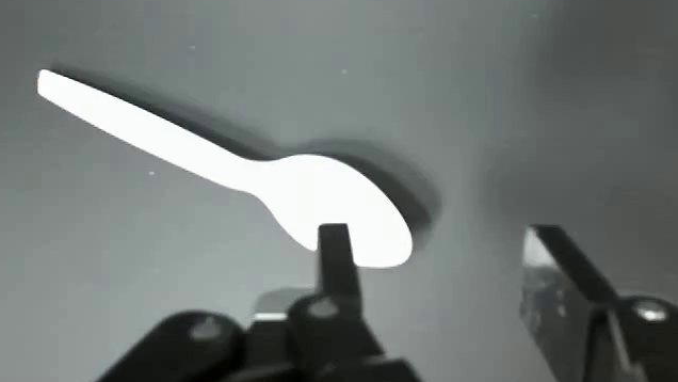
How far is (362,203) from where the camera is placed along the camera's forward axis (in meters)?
0.24

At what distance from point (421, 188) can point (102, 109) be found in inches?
4.46

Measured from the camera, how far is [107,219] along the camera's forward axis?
0.28 meters

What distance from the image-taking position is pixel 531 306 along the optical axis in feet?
0.55

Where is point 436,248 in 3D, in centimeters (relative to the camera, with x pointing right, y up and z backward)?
(3.0, -1.8, -24.8)

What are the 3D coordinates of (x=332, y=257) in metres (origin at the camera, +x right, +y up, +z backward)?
(-0.001, -0.013, -0.148)

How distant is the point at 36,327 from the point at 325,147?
0.479ft

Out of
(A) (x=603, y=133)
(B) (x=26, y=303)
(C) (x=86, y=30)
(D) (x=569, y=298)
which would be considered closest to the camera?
(D) (x=569, y=298)

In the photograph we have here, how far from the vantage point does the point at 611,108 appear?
222 millimetres

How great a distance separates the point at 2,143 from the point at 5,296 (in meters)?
0.06

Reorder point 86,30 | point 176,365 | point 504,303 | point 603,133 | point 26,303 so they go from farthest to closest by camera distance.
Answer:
1. point 26,303
2. point 86,30
3. point 504,303
4. point 603,133
5. point 176,365

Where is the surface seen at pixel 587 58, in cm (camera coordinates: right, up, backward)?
(6.9, 3.7, -22.0)

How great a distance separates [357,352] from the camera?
112mm

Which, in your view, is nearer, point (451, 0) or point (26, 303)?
point (451, 0)

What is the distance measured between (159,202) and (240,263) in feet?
0.12

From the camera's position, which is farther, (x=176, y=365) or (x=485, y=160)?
(x=485, y=160)

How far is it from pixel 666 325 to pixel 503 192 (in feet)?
0.37

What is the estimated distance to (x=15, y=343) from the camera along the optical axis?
0.31m

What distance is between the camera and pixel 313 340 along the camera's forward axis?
4.61 inches

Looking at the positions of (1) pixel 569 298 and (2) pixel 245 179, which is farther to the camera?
(2) pixel 245 179

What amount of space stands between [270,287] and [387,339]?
1.73 inches

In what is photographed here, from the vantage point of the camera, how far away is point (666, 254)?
0.23 metres

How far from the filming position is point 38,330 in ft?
1.01
